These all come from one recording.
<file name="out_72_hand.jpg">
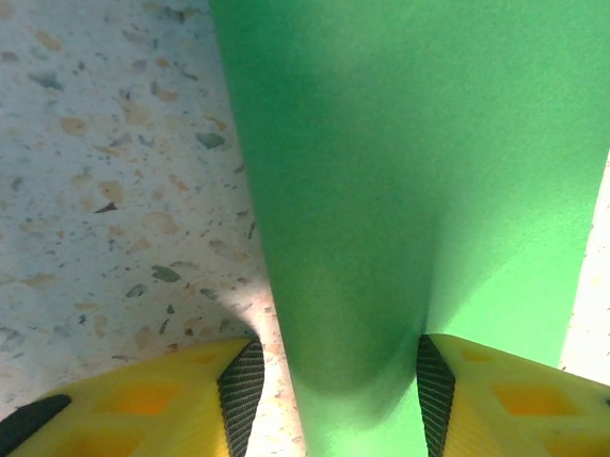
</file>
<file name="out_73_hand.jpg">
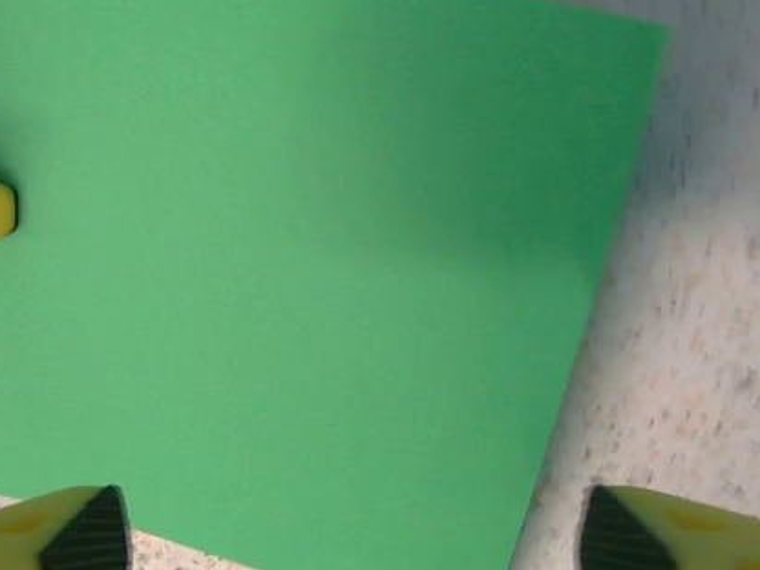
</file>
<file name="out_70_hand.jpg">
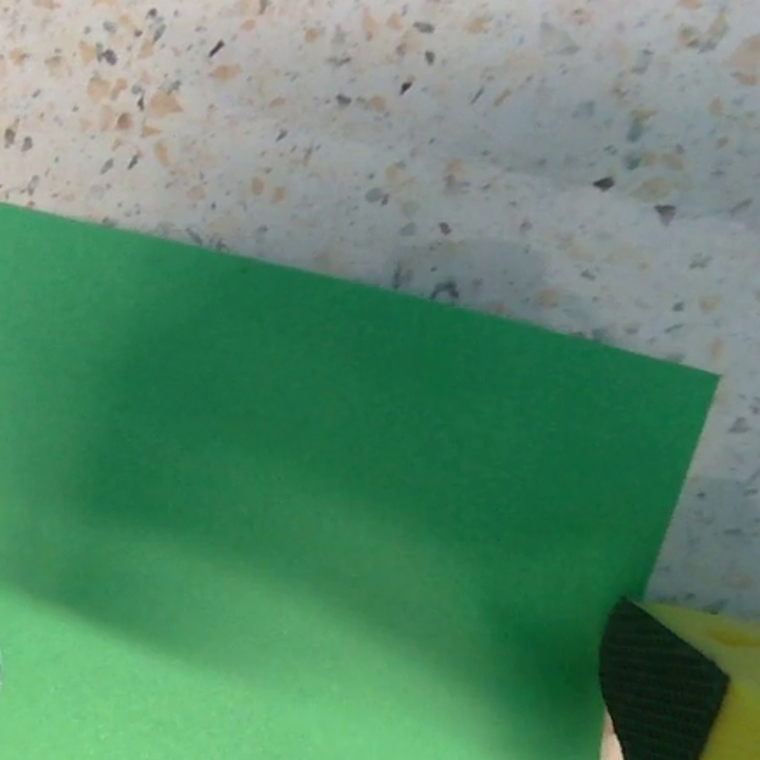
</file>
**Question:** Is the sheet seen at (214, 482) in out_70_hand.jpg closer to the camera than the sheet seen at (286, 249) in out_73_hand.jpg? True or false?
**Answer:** true

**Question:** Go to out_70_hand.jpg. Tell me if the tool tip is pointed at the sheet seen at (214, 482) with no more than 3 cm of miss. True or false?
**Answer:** true

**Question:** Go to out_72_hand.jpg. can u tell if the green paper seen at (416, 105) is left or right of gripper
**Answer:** right

